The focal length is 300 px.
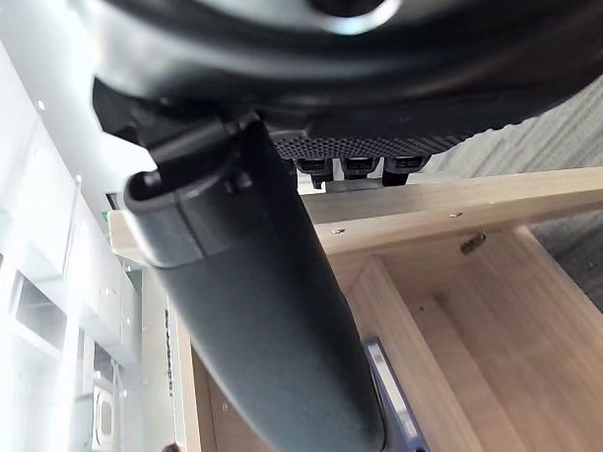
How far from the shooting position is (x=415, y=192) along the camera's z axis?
142mm

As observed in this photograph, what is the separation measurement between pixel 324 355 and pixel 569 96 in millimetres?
69

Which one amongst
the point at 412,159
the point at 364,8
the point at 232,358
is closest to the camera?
the point at 364,8

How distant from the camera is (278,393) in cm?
6.3

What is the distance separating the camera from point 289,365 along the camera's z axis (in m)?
0.060

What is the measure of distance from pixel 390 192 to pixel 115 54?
0.376 ft

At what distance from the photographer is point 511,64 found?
45 millimetres

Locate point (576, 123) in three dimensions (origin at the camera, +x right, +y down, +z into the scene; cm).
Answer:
(60.5, -22.5, 63.0)

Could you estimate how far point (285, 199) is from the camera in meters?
0.057

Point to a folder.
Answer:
(389,404)

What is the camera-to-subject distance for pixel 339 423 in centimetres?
6.7

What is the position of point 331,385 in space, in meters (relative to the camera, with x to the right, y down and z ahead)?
(0.007, 0.034, 0.064)

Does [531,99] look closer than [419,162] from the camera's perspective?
Yes

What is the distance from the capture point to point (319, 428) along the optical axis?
0.218ft

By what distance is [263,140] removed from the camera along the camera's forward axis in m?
0.055

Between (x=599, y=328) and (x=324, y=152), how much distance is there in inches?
31.04

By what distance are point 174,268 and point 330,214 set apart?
0.080m

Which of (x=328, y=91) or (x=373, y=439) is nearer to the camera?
(x=328, y=91)
